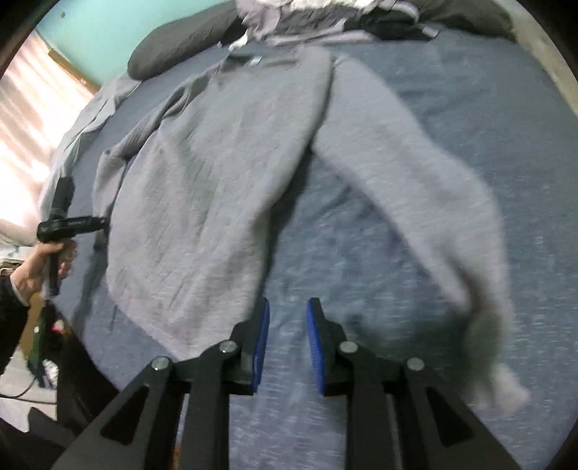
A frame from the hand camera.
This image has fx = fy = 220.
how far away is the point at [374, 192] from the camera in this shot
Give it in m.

Around 0.212m

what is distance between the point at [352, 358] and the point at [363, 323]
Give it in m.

Around 0.127m

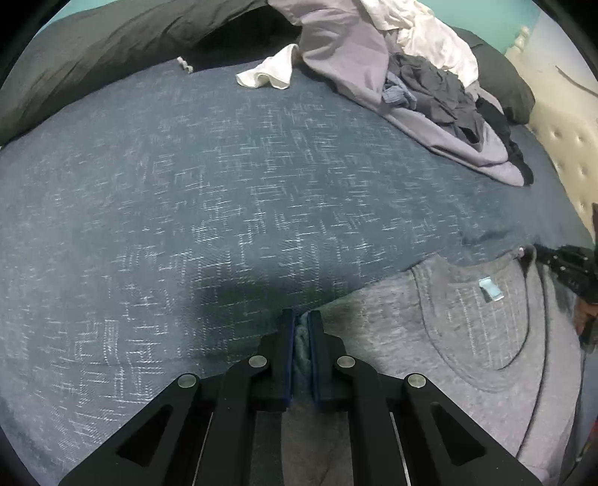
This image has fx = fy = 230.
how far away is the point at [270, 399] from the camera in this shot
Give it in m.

Around 0.062m

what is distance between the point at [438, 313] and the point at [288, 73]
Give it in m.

Around 0.303m

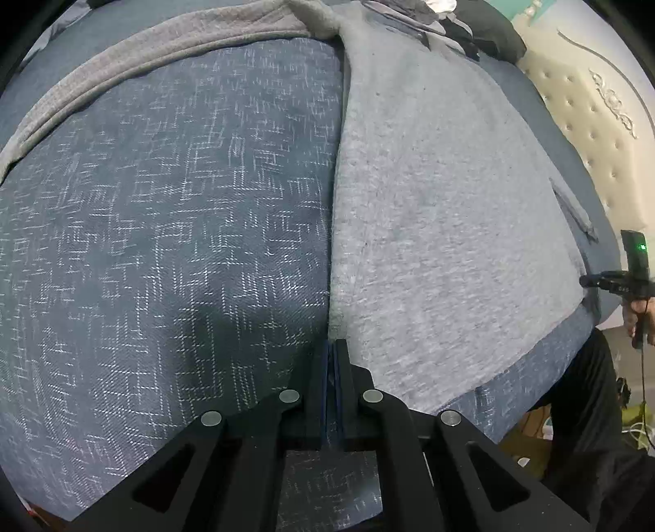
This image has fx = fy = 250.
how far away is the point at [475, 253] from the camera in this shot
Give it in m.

Around 0.176m

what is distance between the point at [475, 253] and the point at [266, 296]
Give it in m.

Around 0.159m

